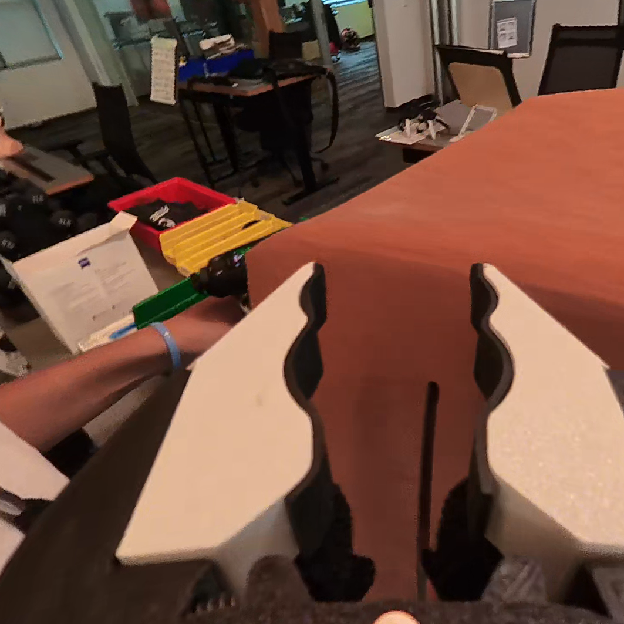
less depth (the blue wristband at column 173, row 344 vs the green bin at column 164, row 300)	blue wristband
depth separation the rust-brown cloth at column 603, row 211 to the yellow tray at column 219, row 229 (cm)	132.0
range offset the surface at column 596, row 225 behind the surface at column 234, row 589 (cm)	11.4
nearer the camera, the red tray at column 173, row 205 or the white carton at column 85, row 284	white carton
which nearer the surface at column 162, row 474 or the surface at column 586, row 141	surface at column 162, row 474
